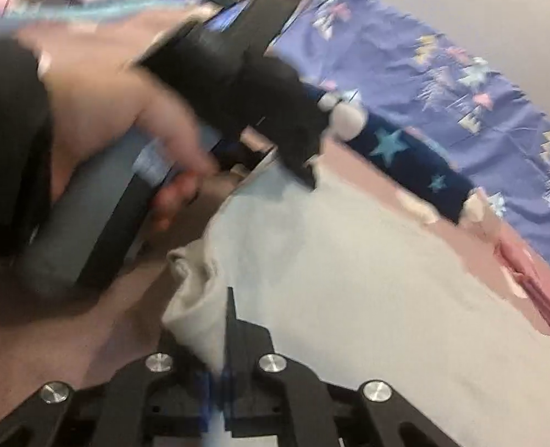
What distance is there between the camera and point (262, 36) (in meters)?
0.175

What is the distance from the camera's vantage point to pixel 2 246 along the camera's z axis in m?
0.093

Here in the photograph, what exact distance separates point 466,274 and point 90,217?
358 millimetres

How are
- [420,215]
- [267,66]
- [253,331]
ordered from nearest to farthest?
[253,331], [267,66], [420,215]

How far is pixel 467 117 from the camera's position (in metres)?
0.957

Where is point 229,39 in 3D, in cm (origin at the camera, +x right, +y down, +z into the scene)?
(-1.9, -8.9, 14.6)

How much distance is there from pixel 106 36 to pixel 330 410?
59.3 cm

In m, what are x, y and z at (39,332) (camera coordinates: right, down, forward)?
(-0.098, 0.049, 0.114)

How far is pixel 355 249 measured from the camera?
0.258 meters

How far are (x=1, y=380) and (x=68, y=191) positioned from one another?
0.084m

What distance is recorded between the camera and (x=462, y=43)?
3.279 feet

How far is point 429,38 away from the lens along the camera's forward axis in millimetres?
963

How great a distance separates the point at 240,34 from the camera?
158 millimetres

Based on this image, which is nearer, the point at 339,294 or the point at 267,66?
the point at 267,66

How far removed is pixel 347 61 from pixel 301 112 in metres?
0.994

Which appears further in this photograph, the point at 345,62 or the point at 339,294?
the point at 345,62

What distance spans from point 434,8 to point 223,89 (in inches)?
51.40

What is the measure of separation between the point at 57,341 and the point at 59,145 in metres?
0.083

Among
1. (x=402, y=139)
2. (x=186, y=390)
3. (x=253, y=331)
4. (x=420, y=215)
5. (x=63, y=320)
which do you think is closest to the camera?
(x=186, y=390)

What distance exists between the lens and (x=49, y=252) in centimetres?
10.3

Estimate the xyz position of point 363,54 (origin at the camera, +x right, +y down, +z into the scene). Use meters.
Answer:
(0.318, -0.554, 1.008)

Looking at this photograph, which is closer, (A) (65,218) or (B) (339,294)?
(A) (65,218)

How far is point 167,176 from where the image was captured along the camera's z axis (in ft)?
0.489
